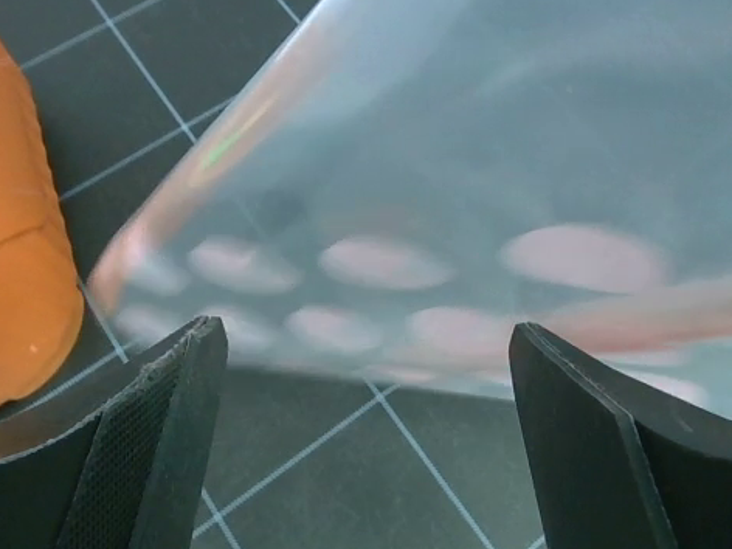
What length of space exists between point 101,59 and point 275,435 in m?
0.284

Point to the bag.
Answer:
(534, 149)

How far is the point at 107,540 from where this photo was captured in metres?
0.087

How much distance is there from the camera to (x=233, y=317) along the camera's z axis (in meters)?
0.344

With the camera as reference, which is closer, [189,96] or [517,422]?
[517,422]

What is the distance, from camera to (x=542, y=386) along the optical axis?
12.4 centimetres

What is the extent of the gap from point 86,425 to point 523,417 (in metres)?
0.093

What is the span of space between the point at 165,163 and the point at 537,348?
0.322 meters

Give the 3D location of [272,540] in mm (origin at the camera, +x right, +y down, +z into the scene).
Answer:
(-48, 136, 314)

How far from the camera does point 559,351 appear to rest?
0.120 meters

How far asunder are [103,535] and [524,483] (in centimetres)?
27.6

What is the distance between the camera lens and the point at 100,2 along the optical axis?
43.7cm

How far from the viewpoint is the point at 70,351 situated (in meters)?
0.346

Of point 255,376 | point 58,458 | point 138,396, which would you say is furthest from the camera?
point 255,376

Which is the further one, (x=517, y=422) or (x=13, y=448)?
(x=517, y=422)

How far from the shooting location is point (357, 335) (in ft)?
1.127

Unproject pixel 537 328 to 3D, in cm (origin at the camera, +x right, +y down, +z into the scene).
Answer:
(3.9, 1.2, 13.8)

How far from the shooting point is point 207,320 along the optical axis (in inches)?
5.75
